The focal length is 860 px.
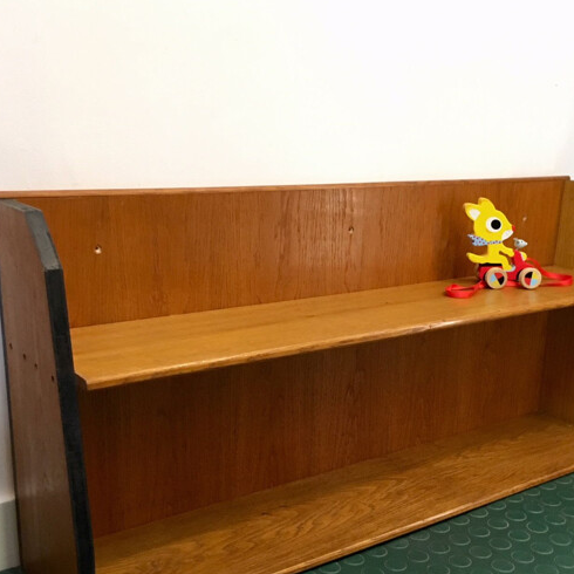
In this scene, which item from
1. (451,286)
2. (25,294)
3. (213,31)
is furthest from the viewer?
(451,286)

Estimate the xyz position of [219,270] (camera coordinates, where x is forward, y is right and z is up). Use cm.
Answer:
(210, -16, 4)

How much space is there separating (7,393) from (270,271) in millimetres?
694

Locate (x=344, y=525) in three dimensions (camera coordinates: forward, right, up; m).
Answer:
(2.12, 0.15, -0.60)

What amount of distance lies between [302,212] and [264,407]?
517mm

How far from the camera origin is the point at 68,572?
1676mm

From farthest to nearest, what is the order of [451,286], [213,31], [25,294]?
[451,286]
[213,31]
[25,294]

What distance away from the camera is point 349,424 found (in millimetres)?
2432

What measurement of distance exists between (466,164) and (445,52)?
0.34 m

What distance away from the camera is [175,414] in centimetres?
210

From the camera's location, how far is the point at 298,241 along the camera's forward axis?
2.22m

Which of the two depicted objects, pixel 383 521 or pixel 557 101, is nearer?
pixel 383 521

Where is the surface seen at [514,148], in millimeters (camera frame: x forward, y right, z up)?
(2707, 719, 437)

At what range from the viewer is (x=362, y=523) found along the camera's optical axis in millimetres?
2132

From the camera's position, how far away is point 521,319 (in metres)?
2.80

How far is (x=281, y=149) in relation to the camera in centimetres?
220

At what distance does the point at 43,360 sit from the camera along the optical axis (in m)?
1.62

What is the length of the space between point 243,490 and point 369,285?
2.16 feet

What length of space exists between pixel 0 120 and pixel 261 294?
74cm

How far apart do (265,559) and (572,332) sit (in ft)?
4.66

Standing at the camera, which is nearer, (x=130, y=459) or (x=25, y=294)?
(x=25, y=294)

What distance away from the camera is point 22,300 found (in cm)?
170
